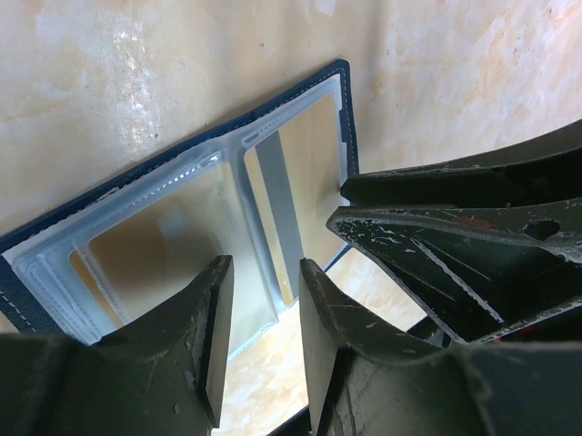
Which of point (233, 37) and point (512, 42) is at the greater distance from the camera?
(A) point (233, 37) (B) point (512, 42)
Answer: B
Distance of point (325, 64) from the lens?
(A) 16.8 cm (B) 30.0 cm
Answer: A
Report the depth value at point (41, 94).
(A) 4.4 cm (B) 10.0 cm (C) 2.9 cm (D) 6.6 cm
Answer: B
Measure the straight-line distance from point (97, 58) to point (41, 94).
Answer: 1.8 cm
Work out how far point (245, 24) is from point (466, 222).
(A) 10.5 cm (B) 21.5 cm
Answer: A
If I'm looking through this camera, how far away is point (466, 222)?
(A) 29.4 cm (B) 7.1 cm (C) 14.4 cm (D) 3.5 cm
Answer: C
